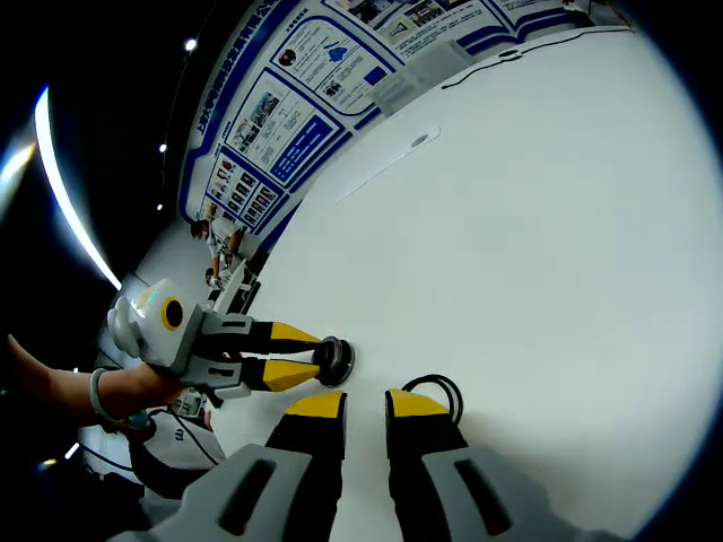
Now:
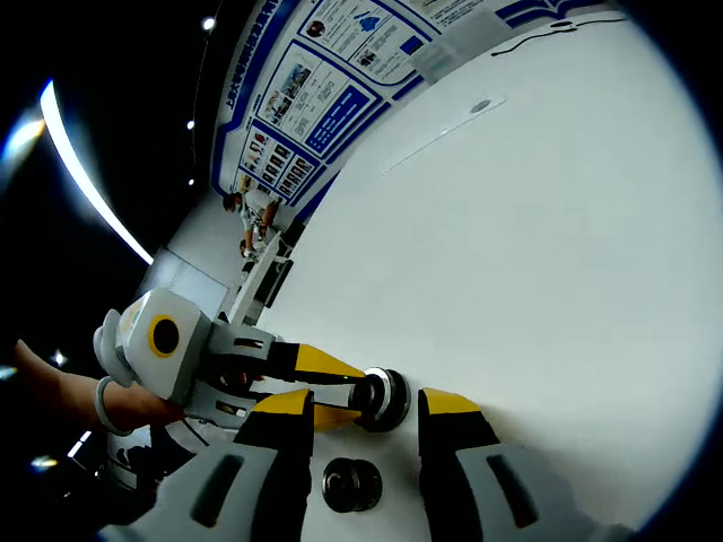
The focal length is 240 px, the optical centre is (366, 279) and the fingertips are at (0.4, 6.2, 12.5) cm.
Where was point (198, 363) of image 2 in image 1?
[193, 340]
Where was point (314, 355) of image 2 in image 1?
[285, 329]
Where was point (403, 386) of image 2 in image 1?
[349, 351]
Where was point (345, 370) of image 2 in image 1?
[308, 339]
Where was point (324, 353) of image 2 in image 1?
[294, 328]
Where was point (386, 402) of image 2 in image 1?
[335, 360]
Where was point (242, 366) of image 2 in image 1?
[227, 344]
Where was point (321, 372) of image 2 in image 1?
[289, 340]
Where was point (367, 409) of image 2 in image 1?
[322, 368]
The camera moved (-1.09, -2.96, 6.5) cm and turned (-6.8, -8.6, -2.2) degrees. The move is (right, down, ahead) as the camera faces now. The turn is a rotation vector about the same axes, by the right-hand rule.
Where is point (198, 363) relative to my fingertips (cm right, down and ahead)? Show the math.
Same point in image 1: (193, 340)
Lens distortion: too large to triangulate
Depth by eye ≈ 13.8 cm
Right of the camera ≈ -12.5 cm
Down from the camera ≈ 6.2 cm
From the fingertips = (right, down, depth) - fingertips = (-12.5, 6.2, 13.8) - (0.4, 6.2, 12.5) = (-12.9, 0.0, 1.3) cm
Would the fingertips close on that exact spot? no
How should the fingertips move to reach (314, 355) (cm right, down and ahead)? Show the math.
Same point in image 1: (285, 329)
Lens distortion: small
Without the rotation = (285, 329) rotated by (6.8, 8.6, 2.2) degrees = (323, 296)
Shift in y = 296 - 355 = -59 px
Pixels from centre = 296 - 279 = 17 px
Depth = (focal length × move down - pixels from centre × move ahead) / shift = (240 × (-2.96) - 17 × 6.5) / (-59) = (-710.4 - 110.5) / (-59) = -820.9 / (-59) = 13.9 cm
Right of the camera ≈ -3.1 cm
Down from the camera ≈ 4.6 cm
From the fingertips = (right, down, depth) - fingertips = (-3.1, 4.6, 13.9) - (0.4, 6.2, 12.5) = (-3.5, -1.6, 1.4) cm
Would the fingertips close on that exact spot? maybe
